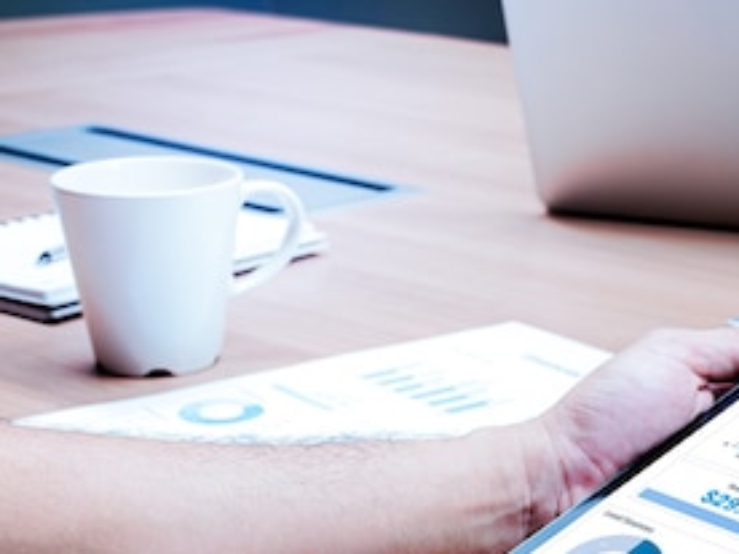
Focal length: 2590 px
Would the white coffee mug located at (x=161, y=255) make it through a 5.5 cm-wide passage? nope
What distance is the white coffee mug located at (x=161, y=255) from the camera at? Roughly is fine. approximately 109 cm
